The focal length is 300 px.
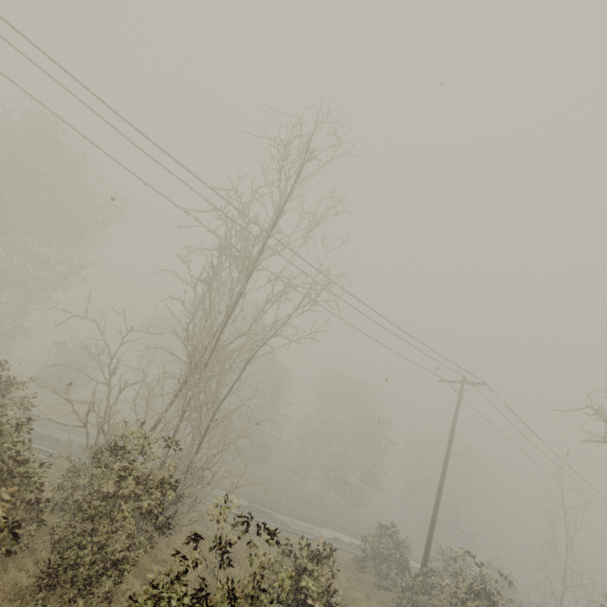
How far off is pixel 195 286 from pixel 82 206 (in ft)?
77.1

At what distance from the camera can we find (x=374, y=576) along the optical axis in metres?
17.4

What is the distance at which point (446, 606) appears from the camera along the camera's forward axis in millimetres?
10586

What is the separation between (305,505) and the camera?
30.2 meters

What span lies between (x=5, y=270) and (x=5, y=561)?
24.2 meters

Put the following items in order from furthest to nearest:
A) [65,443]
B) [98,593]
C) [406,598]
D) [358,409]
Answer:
[358,409], [65,443], [406,598], [98,593]

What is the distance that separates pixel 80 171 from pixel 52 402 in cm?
1810

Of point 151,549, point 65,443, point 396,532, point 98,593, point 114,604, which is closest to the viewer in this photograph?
point 98,593

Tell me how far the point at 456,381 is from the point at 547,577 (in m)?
14.3

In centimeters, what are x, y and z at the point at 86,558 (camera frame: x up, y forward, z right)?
(-478, 570, -407)

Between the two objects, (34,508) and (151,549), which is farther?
(151,549)

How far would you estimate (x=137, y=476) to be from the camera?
6.43 m

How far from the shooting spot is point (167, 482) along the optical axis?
657 cm

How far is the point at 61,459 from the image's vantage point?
1278 cm

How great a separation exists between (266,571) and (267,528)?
549 centimetres

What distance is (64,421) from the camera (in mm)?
20750

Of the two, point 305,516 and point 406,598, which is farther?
point 305,516

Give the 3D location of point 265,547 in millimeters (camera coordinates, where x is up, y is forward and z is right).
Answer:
(-11410, 14180, -1795)

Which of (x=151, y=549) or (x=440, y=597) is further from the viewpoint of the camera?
(x=440, y=597)
